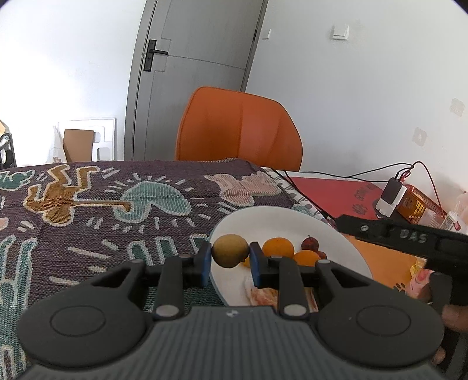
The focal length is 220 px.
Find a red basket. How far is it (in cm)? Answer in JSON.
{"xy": [415, 202], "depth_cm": 47.7}
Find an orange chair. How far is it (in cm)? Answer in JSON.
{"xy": [238, 129], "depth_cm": 75.1}
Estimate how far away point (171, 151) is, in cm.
164.6
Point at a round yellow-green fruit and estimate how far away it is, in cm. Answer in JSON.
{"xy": [230, 250], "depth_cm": 13.1}
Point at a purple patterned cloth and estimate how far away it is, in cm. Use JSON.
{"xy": [102, 210], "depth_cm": 26.5}
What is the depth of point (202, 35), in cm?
123.7
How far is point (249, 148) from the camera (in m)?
0.777
